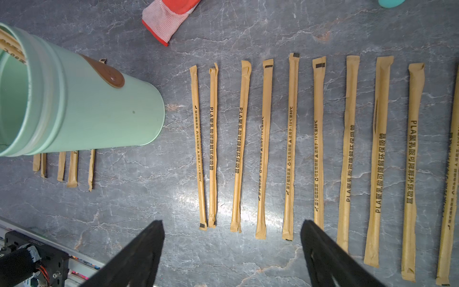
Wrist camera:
How far should the end effector advance along its axis to be level with the mint-green cup? The approach-axis offset between the TCP and the mint-green cup is 0.073 meters.
Tell me which way, left or right, the TCP should go for the mint-green cup. Relative to my fingers, the mint-green cup is on my left.
